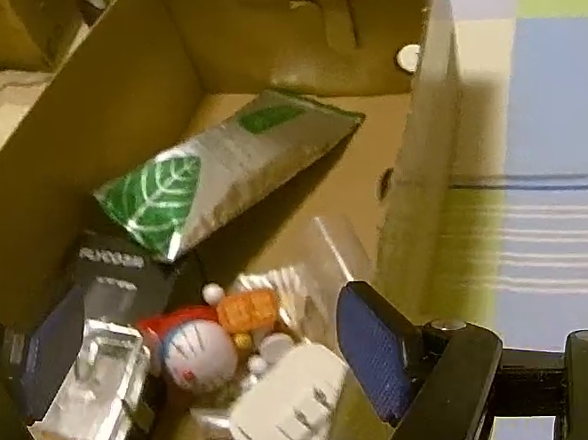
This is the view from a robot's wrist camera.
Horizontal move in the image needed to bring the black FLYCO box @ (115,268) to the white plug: right.
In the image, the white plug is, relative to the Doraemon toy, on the right.
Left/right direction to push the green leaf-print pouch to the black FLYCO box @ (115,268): left.
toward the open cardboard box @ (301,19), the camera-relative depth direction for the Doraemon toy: farther
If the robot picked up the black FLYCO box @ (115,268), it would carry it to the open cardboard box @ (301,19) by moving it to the right in the frame.
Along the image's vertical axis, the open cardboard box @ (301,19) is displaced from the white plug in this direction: up.
